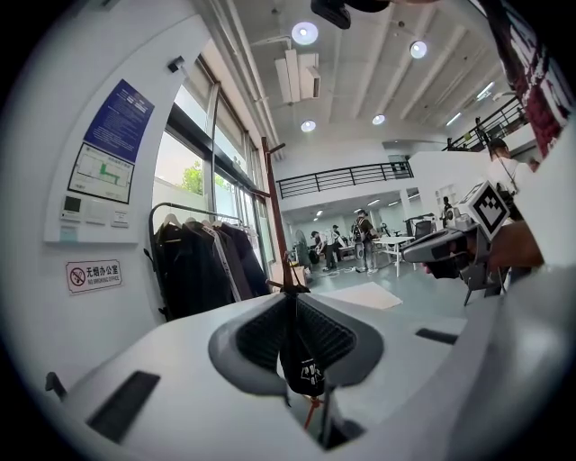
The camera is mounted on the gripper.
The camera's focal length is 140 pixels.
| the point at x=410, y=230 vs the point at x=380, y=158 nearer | The point at x=410, y=230 |
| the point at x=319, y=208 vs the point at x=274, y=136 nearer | The point at x=274, y=136 |
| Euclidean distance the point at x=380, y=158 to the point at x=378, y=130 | 1.29 metres |
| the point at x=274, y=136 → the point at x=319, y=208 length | 3.16 metres |
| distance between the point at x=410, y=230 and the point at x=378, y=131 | 4.25 metres |
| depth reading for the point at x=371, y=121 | 4.29 metres |
